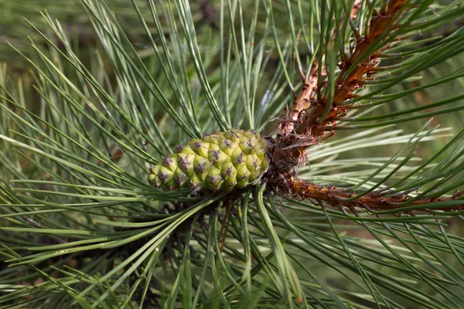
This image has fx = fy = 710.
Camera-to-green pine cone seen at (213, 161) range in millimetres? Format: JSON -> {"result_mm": 309}
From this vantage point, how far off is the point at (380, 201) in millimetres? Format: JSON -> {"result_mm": 310}
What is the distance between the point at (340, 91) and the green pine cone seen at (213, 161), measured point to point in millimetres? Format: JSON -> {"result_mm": 62}
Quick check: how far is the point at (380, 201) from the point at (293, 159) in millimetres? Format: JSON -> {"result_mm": 43}
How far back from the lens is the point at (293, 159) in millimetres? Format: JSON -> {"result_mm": 324}
